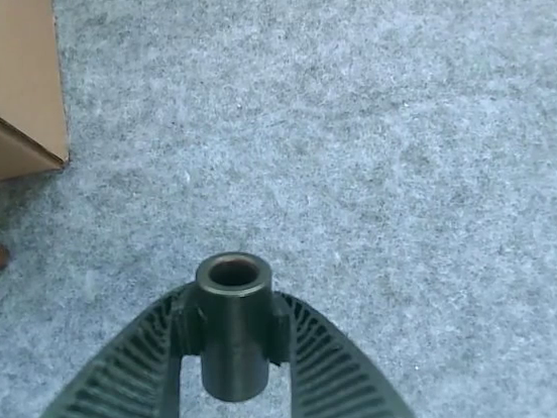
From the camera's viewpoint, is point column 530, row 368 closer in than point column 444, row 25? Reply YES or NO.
YES

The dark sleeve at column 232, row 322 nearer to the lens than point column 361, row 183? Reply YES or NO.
YES

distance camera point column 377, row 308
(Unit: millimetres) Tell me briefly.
Roughly 163 millimeters.

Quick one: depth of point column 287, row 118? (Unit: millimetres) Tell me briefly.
Looks like 183 millimeters.

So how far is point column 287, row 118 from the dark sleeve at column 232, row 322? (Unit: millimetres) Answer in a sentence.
I'd say 100 millimeters.

